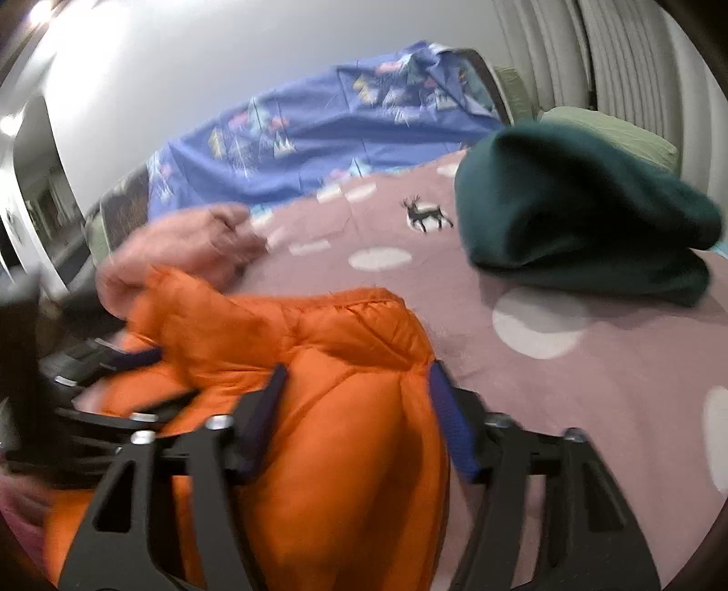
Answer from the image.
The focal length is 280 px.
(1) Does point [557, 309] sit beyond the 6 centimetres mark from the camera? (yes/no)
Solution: Yes
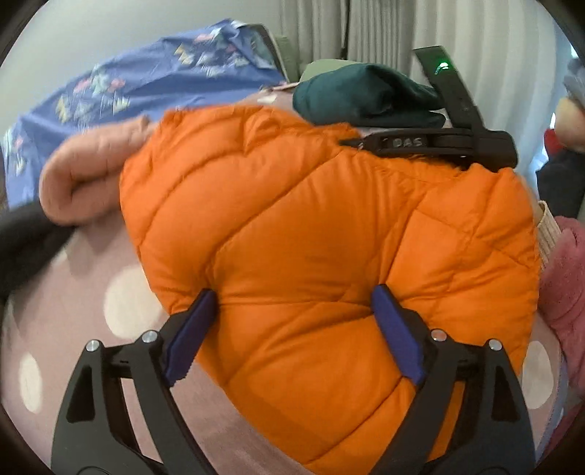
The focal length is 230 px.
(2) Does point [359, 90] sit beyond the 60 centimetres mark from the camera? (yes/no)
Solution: No
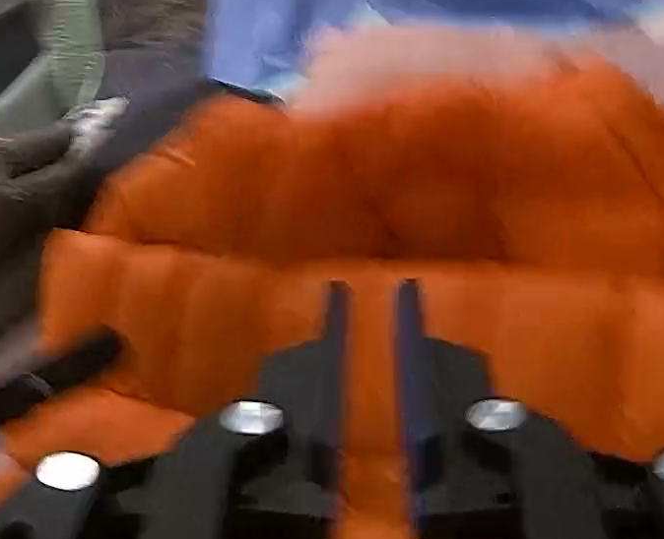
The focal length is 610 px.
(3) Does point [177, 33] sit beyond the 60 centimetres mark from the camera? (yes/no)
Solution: Yes
